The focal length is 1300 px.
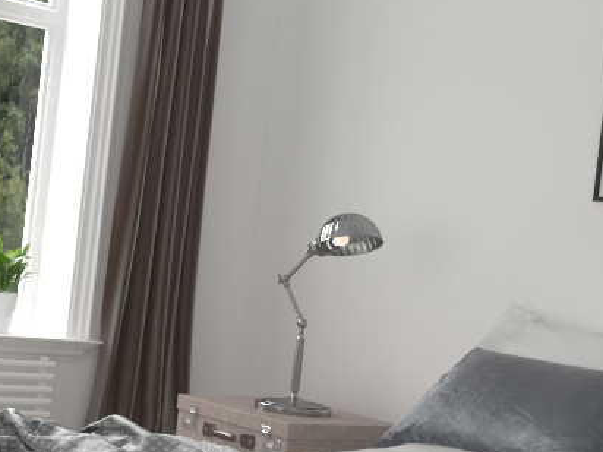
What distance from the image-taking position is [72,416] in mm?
5068

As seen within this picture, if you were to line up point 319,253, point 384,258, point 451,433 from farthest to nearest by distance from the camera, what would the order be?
point 384,258
point 319,253
point 451,433

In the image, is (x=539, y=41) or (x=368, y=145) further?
(x=368, y=145)

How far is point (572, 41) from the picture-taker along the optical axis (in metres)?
4.34

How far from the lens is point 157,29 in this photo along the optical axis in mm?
5131

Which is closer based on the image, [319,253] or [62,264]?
[319,253]

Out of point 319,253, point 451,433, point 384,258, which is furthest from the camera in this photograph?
point 384,258

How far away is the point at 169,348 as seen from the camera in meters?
5.18

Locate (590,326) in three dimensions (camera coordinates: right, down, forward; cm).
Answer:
(91, 32, 414)

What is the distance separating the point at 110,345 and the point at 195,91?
3.54 ft

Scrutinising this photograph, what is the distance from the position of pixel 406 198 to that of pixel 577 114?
81 cm

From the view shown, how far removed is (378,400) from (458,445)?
128 centimetres

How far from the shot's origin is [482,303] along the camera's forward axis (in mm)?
4511

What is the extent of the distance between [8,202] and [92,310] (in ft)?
1.93

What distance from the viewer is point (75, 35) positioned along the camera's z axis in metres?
5.26

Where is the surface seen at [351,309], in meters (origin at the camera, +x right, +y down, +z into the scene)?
(0.19, 0.32, 5.03)

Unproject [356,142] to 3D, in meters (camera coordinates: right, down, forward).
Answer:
(0.21, -0.32, 5.12)

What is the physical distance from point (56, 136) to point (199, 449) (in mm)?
2647

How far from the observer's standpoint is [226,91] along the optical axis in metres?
5.47

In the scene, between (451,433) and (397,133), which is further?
(397,133)

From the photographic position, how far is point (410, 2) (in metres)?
4.97

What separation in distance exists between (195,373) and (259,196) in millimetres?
806

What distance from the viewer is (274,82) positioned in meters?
5.57
